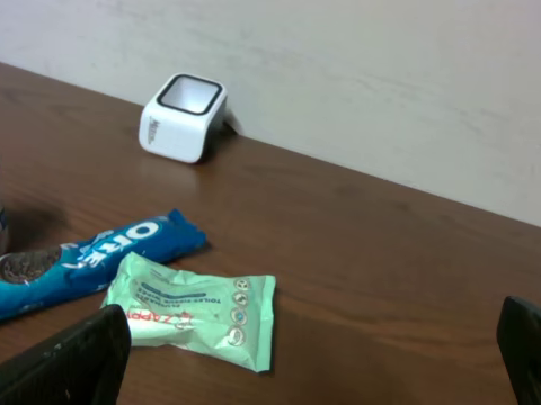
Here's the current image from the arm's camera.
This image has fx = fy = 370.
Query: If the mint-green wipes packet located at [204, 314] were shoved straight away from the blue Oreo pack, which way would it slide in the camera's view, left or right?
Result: right
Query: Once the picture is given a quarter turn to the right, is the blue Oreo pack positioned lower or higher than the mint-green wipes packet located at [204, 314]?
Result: higher
